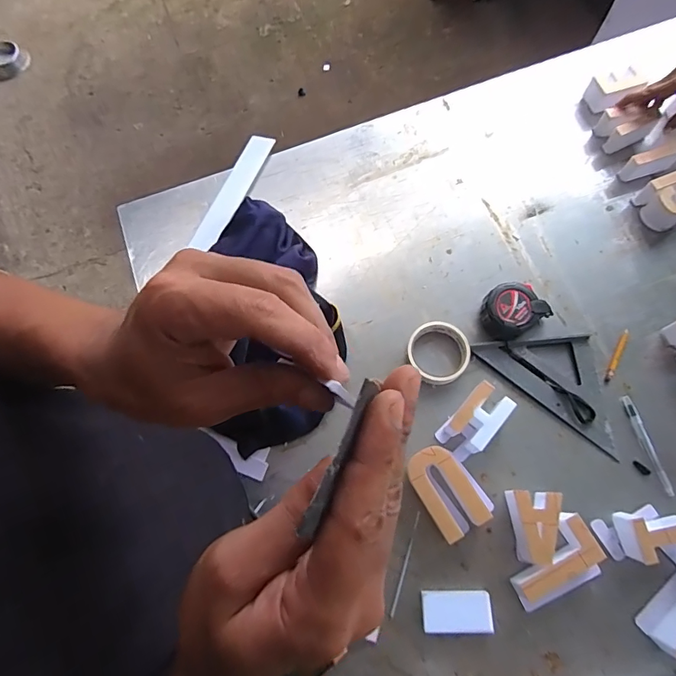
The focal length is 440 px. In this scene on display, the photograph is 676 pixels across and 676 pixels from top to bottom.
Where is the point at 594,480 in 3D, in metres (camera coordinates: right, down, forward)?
(0.352, 0.196, 0.608)

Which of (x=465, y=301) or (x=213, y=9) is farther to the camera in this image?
(x=213, y=9)

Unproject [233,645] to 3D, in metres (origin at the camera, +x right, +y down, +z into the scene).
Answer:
(-0.038, 0.111, 0.160)

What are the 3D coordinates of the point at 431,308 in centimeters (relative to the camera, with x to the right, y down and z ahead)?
(14.8, -4.7, 70.0)

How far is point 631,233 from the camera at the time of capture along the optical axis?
2.426 ft

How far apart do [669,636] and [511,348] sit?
0.391 m

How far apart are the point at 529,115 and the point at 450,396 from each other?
22.03 inches

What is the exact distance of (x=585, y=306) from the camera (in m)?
0.695

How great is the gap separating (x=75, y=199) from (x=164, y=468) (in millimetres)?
1935

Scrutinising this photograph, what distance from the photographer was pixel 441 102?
0.838 metres

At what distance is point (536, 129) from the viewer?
0.817 meters

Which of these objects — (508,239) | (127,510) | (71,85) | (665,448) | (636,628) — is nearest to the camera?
(127,510)

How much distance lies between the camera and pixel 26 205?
1.844 metres

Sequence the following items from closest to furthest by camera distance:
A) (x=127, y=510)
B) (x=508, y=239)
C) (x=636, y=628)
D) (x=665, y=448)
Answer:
(x=127, y=510), (x=636, y=628), (x=665, y=448), (x=508, y=239)

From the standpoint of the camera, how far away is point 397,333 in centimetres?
68.0

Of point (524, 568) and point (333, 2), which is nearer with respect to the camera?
point (524, 568)

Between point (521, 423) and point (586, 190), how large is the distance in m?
0.441

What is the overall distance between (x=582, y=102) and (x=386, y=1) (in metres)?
1.742

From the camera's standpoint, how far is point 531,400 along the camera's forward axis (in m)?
0.650

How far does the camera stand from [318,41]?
2.036 meters

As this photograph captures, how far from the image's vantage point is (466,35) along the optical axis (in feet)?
6.585

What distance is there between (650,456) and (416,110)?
695mm

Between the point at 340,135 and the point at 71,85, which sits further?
the point at 71,85
